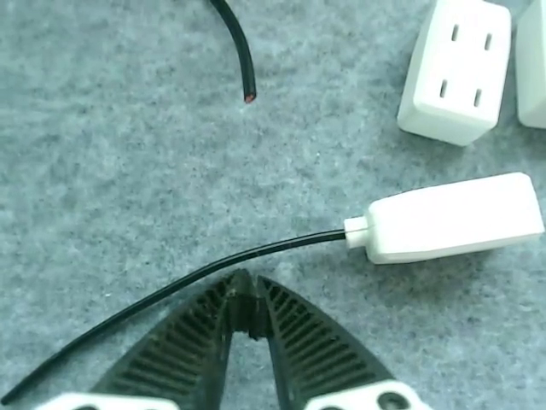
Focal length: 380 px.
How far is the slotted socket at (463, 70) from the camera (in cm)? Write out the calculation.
True size ≈ 3.2 cm
Opposite edges: (411, 58), (504, 81)
Size in the image = sqrt((504 - 411)^2 + (81 - 58)^2) = 96 px
Distance from the camera = focal length * true size / size in the image = 380 * 3.2 / 96 = 12.7 cm
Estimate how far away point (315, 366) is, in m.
0.085
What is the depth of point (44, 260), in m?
0.142
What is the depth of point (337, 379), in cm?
8.1
